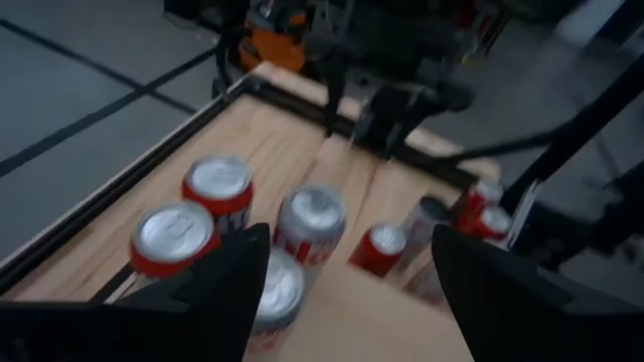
Prompt: Which edge should a side-to-side scan start from, left or right, if the silver-topped can at (175,236) is meant to come after the silver Diet Coke can at (312,217)?
1: left 2: right
Response: 2

Prompt: If the red can at (374,257) were moved farther out on its current side of the gripper, which way would it go in the image, left or right?
1: right 2: left
Response: 1

Prompt: In a photo editor, should I drag the red can at (374,257) right or left to bring it horizontally closer to the silver-topped can at (175,236)?
1: right 2: left
Response: 2

